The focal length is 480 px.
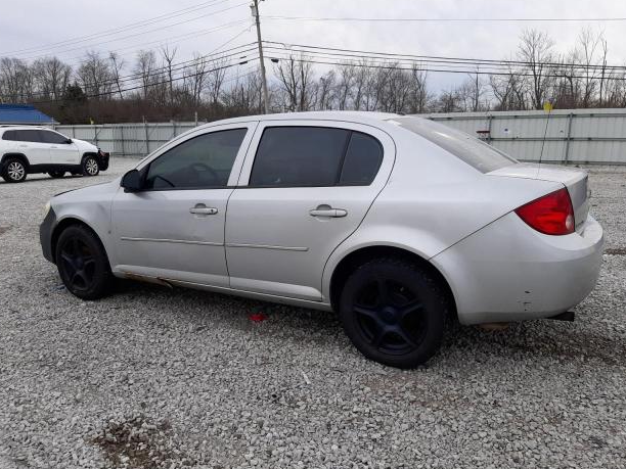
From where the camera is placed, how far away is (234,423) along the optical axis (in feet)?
8.24

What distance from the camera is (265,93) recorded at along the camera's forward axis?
101 feet

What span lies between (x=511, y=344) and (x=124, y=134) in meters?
31.9

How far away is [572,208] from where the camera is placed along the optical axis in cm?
270

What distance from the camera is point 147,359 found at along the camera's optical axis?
323 centimetres

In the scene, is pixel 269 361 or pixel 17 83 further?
pixel 17 83

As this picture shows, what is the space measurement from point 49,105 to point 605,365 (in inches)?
2735

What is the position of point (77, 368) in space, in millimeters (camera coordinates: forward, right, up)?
(3121, -1524, -866)

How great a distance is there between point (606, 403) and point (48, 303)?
4.33 meters

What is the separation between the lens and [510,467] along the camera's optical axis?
2129mm

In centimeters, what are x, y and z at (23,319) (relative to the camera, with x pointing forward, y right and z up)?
(399, -240, -70)

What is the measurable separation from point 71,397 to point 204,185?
1.67 metres

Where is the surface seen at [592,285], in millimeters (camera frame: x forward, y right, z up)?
(2773, 1600, -293)

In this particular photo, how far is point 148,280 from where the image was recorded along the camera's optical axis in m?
3.99

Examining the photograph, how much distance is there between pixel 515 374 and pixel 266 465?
1.62 meters

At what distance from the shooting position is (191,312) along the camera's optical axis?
4.08 metres

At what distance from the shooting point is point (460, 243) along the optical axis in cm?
265

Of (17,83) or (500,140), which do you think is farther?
(17,83)

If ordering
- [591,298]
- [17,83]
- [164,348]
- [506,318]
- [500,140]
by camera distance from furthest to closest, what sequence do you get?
1. [17,83]
2. [500,140]
3. [591,298]
4. [164,348]
5. [506,318]

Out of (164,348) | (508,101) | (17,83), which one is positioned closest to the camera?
(164,348)

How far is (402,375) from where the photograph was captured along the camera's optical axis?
293cm

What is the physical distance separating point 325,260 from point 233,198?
33.0 inches
